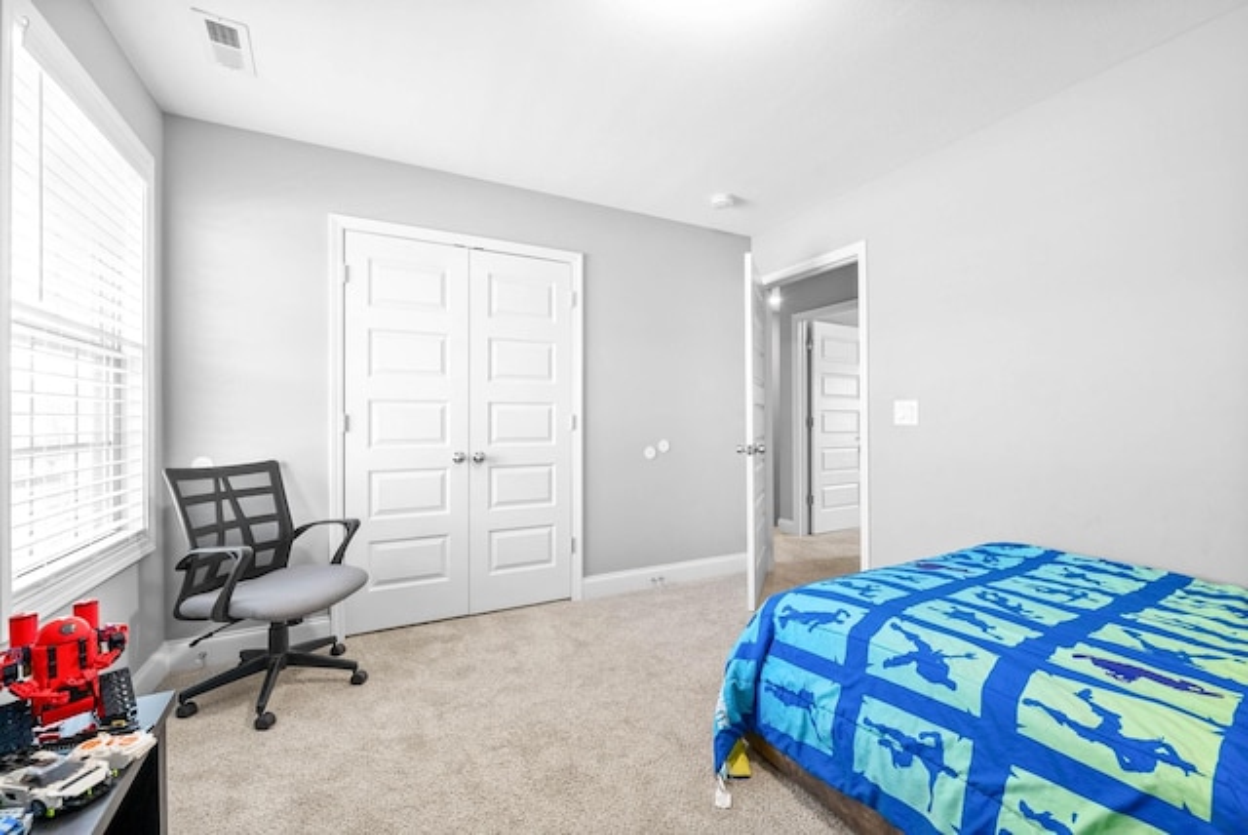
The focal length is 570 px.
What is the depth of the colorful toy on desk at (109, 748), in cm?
100.1
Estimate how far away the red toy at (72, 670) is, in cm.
102.8
